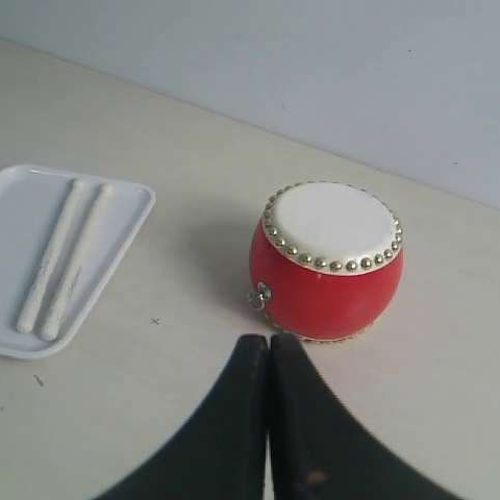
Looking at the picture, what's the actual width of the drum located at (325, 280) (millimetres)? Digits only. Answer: 131
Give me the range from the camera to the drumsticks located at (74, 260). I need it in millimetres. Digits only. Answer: 511
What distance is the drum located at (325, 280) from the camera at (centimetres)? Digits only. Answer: 40.5
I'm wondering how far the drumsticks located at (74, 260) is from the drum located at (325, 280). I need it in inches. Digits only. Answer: 10.2
